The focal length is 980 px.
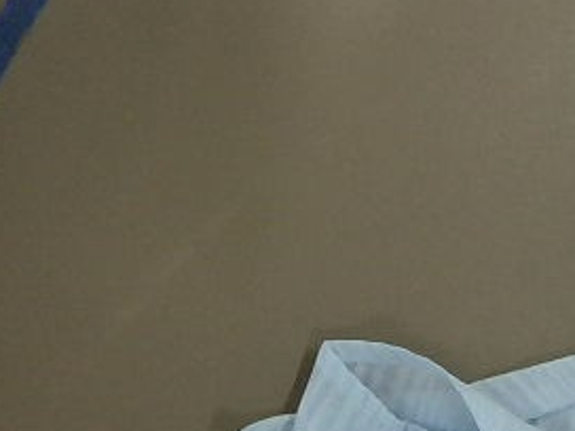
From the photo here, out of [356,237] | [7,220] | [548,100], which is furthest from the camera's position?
[548,100]

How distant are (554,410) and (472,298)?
0.042m

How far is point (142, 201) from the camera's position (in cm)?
28.1

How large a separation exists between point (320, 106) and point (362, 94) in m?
0.015

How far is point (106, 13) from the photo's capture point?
292 mm

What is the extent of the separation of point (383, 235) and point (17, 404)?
11.2 cm

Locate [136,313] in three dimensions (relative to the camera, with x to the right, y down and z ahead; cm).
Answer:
(-4.1, 2.7, 27.4)

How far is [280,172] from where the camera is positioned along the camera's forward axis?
29.2 centimetres

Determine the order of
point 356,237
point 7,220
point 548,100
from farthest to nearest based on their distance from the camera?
point 548,100 → point 356,237 → point 7,220

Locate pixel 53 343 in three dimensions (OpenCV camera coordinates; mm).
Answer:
(-61, 34, 267)

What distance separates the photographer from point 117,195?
0.918ft

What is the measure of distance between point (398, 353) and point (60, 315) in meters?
0.096

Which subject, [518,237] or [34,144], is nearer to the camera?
[34,144]

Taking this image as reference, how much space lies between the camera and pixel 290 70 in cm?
30.1

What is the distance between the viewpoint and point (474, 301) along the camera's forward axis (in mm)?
298

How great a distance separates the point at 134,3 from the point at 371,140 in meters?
0.082

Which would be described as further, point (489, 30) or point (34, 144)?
point (489, 30)

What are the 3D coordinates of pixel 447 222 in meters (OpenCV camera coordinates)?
(0.049, 0.002, 0.301)

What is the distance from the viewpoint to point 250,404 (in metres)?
0.275

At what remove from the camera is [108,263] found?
27.5 centimetres

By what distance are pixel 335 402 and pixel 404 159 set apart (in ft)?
0.253

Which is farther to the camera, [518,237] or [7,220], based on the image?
[518,237]

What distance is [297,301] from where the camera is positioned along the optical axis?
28.5 cm
